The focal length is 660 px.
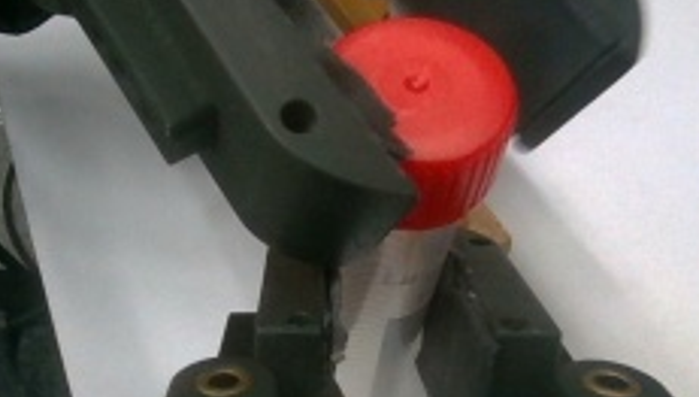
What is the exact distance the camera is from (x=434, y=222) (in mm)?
78

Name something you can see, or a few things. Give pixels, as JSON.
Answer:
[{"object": "cap", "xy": [440, 110]}]

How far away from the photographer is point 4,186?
3.689 ft

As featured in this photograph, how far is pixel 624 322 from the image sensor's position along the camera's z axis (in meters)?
0.238

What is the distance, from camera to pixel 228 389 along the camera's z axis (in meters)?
0.071

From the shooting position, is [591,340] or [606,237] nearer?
[591,340]

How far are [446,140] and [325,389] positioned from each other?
1.26 inches

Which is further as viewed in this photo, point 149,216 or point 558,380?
point 149,216

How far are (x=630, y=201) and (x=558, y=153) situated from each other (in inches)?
1.41

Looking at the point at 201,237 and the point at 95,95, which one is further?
the point at 95,95

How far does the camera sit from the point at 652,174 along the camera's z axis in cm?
28.0

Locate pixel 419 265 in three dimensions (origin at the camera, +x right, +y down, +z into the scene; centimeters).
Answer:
(0.9, 0.9, 8.4)

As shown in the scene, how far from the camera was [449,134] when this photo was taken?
7.0cm

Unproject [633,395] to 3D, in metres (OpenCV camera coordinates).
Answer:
(0.030, 0.021, 0.070)

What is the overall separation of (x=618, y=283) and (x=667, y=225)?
0.117 feet

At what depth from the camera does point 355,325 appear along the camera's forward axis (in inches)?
3.73

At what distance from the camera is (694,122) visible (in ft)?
0.975
